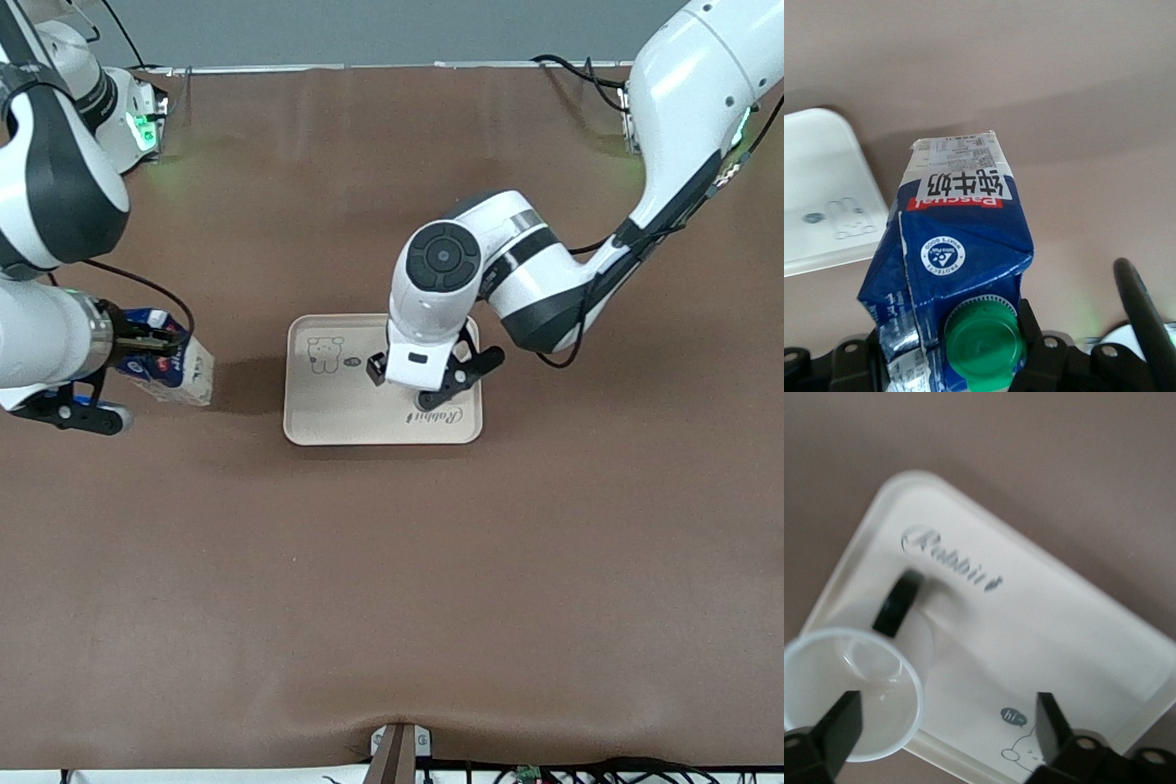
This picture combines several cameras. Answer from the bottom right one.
> In the approach direction, what's the distance between the fingertips and the tray at pixel (1073, 630)? I need it in inches. Digits only.
4.1
> What's the distance from the claw tips to the white cup at pixel (844, 680)? I need it in inches. Digits only.
5.2
> Which way and how far, horizontally and vertically, to line the fingers up with the tray at pixel (1073, 630)? I need it in inches. Digits only. Positive means left and down.
[-3.9, -0.8]
